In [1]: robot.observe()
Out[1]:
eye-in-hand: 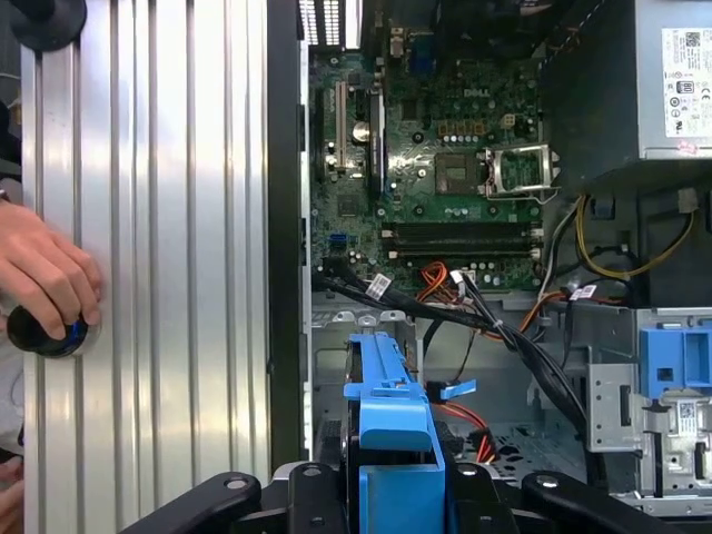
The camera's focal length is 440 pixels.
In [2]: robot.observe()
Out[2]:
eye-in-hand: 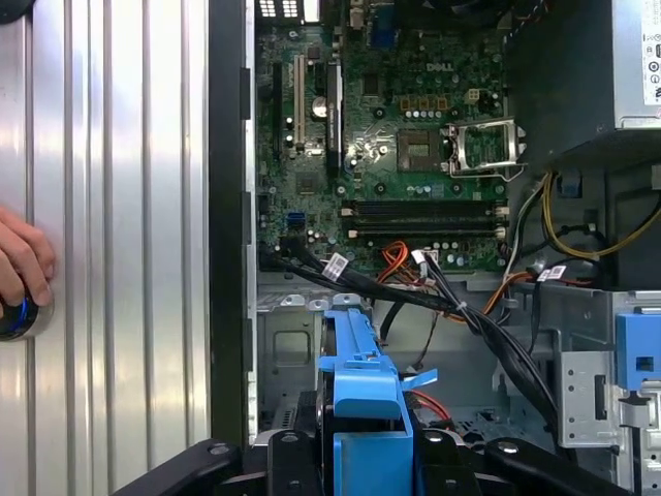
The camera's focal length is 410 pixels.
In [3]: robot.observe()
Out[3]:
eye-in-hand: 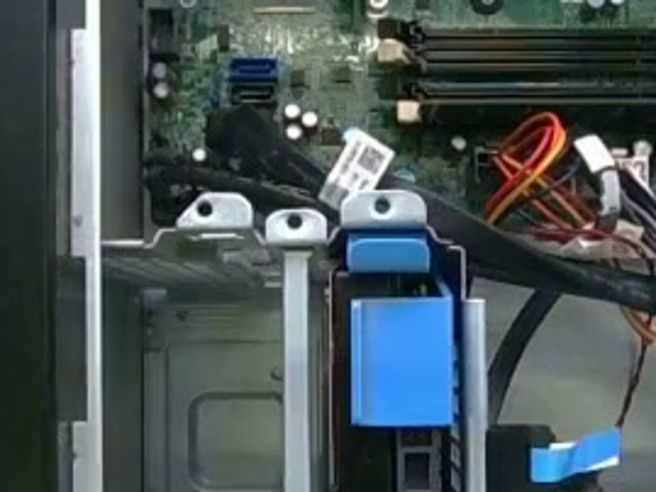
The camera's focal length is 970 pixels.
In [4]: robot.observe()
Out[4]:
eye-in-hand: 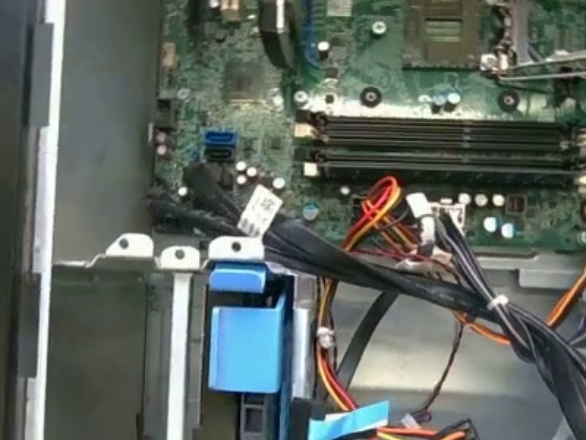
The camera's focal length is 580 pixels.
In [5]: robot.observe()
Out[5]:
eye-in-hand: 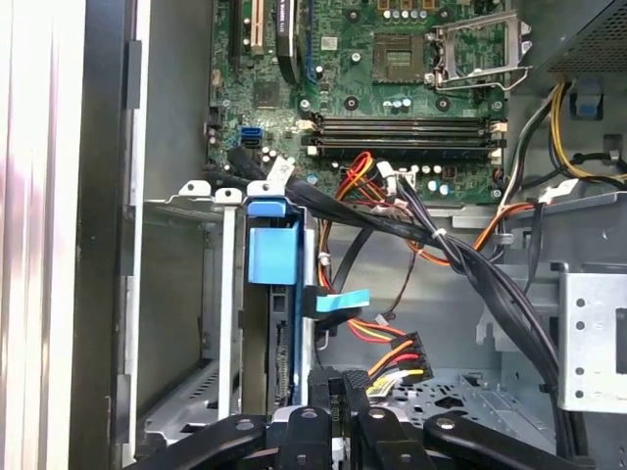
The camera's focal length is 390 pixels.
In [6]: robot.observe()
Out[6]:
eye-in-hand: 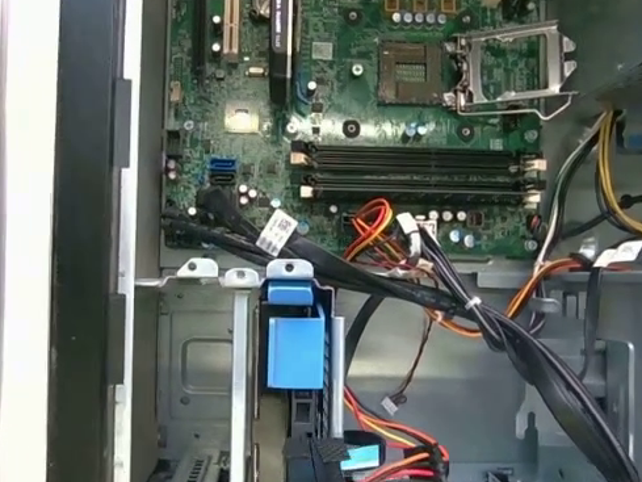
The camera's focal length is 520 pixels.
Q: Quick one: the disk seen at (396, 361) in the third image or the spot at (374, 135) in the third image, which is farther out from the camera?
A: The spot at (374, 135) in the third image.
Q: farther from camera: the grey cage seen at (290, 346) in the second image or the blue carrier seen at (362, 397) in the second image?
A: The grey cage.
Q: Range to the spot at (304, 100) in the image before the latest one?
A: 322mm.
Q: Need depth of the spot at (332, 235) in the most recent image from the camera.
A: 335mm.
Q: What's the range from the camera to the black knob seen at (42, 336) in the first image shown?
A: 401mm.
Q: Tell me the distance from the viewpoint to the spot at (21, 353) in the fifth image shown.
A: 352mm.
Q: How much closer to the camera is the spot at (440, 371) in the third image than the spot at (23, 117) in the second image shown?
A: 216mm.
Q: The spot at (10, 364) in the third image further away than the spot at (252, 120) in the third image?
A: No.
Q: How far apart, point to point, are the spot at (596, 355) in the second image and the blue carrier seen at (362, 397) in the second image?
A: 215mm.
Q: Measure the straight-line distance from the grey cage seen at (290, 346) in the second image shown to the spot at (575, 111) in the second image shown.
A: 317mm.
